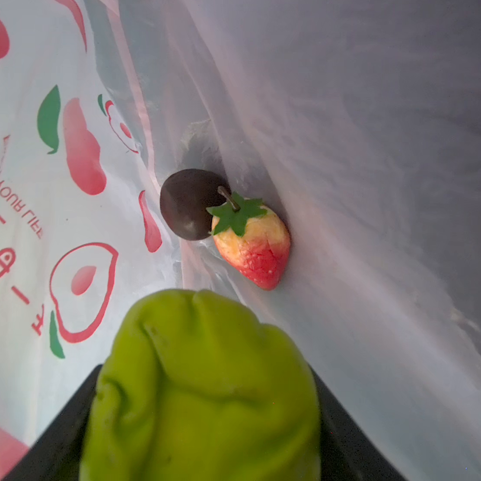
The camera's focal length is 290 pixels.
Before the grasp: does the strawberry fit within a 200 millimeters grip aperture? Format: JSON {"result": true}
What's the as-the-crow-flies distance from the strawberry at (252,238) to the dark purple fruit at (189,188)? Measure in mm. Format: JSON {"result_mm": 70}
Can you tell how far the green fruit at (206,409) is from the camera? Measure in mm. Format: JSON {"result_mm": 71}
Can you see whether the dark purple fruit at (189,188) or the strawberry is farther from the camera? Format: JSON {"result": "dark purple fruit"}
